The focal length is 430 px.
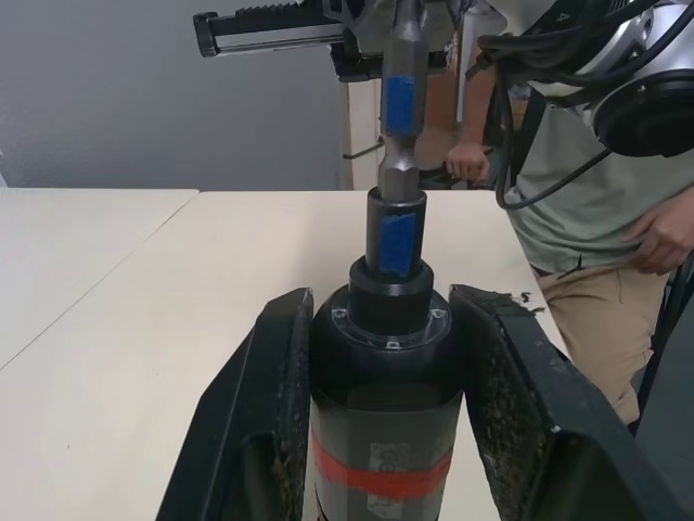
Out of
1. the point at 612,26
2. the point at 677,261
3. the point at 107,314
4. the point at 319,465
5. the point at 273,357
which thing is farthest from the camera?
the point at 677,261

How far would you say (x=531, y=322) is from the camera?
0.070m

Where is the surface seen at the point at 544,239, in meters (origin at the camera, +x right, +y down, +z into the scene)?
(0.388, -0.046, 0.837)

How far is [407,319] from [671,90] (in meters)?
0.227

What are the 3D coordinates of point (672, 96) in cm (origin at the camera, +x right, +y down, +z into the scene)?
(16.5, -8.5, 21.4)

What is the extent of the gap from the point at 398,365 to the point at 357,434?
0.059 feet

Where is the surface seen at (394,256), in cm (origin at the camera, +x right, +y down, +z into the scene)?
(0.8, -0.1, 7.4)

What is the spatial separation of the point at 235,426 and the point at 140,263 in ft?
1.324

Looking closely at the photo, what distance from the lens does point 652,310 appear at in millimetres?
801

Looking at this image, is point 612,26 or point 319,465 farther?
point 612,26

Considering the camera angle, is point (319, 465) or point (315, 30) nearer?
point (319, 465)

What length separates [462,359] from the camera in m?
0.083

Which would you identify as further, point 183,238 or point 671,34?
point 183,238

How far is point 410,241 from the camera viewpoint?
0.073 meters

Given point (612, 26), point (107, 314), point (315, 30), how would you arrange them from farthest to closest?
point (107, 314) → point (612, 26) → point (315, 30)

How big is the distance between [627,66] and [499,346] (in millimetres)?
227

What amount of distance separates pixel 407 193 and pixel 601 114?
0.228 meters

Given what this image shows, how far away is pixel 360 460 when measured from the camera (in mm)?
85

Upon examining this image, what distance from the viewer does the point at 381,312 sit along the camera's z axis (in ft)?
0.251

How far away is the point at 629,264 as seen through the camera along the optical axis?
77.9 centimetres

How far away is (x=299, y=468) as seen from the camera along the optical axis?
0.067 metres

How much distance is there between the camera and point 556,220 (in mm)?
819
